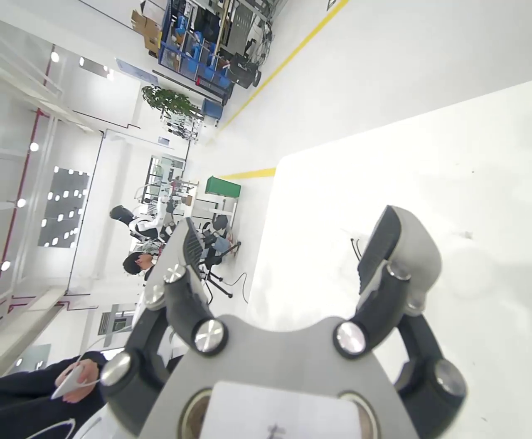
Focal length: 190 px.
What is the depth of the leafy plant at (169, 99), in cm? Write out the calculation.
Actual size ≈ 60.1 cm
Edge pixels: (166, 112), (172, 90)
Size in pixels = √((172 - 166)² + (112 - 90)²) = 23 px
Depth = focal length × actual size / size in pixels = 190 × 60.1 / 23 = 496.5 cm
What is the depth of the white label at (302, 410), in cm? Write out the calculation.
Actual size ≈ 3.6 cm
Edge pixels: (207, 410), (357, 410)
Size in pixels = 357 - 207 = 150 px
Depth = focal length × actual size / size in pixels = 190 × 3.6 / 150 = 4.6 cm
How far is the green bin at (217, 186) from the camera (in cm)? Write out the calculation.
Actual size ≈ 48.6 cm
Edge pixels: (206, 184), (240, 190)
Size in pixels = √((240 - 206)² + (190 - 184)²) = 35 px
Depth = focal length × actual size / size in pixels = 190 × 48.6 / 35 = 263.8 cm
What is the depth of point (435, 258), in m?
0.078
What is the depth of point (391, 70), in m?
1.117
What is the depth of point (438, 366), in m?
0.061
